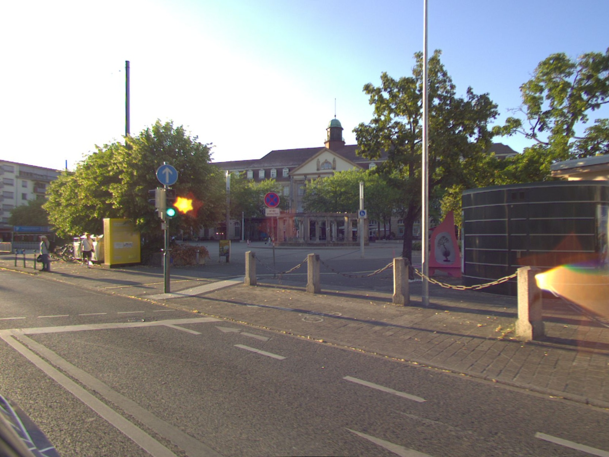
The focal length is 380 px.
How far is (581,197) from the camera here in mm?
8390

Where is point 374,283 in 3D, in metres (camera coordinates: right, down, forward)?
(2.33, 1.77, 12.50)

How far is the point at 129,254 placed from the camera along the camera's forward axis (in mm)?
20004

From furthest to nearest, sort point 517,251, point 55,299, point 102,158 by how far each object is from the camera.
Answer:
1. point 102,158
2. point 55,299
3. point 517,251

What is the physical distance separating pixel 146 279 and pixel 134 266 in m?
5.45

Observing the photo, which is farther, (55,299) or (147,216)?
(147,216)

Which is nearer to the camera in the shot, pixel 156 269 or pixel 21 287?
pixel 21 287

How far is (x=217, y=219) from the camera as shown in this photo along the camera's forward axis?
20129mm

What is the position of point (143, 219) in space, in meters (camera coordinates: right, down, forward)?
(-7.88, -0.43, 18.87)

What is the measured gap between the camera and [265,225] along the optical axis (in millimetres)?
76708

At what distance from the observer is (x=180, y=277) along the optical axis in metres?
15.4

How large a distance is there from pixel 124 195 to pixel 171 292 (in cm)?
880

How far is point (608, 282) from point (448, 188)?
5100 millimetres

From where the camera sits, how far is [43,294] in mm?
11806

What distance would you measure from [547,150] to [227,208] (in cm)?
1683

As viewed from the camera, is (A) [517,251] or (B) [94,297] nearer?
(A) [517,251]

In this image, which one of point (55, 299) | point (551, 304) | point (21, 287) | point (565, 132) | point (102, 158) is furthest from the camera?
point (102, 158)

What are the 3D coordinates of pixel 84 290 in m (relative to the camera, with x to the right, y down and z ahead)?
(-7.49, 2.04, 13.21)

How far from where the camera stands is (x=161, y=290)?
12334 millimetres

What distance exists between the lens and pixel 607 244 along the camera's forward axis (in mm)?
8410

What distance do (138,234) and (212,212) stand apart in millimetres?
3682

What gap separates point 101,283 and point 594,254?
1576cm

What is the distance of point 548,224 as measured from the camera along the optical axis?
28.2 feet
